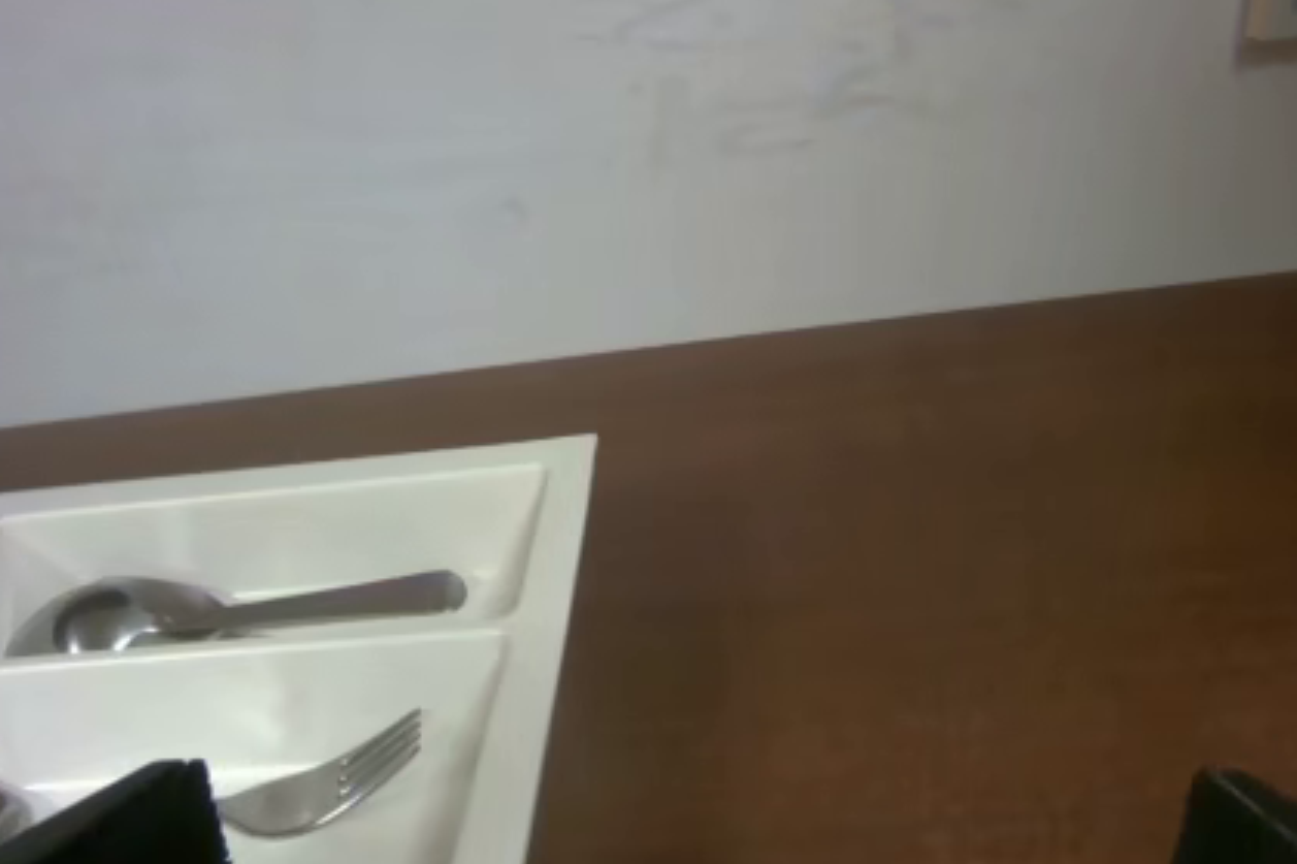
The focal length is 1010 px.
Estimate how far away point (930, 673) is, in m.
0.349
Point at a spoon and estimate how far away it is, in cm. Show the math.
Pixel: (122, 614)
Endpoints: (26, 620), (461, 584)
Span in the image = sqrt((461 - 26)^2 + (620 - 584)^2) = 436 px
Real span: about 18.3 cm
Depth = focal length * real span / span in the image = 1010 * 18.3 / 436 = 42.4 cm
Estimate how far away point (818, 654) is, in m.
0.363
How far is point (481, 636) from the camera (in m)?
0.317
